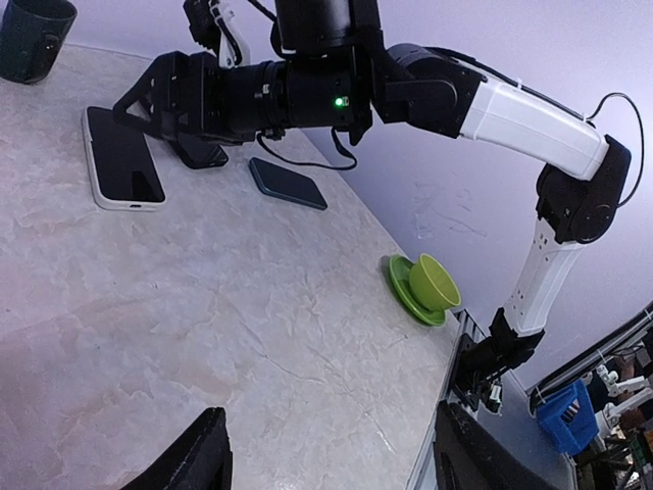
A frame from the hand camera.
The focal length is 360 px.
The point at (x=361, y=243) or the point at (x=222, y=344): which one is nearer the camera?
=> the point at (x=222, y=344)
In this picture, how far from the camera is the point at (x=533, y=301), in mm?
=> approx. 457 millimetres
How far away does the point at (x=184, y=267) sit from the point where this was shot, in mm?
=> approx. 308 millimetres
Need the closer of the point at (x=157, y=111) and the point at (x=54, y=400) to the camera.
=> the point at (x=54, y=400)
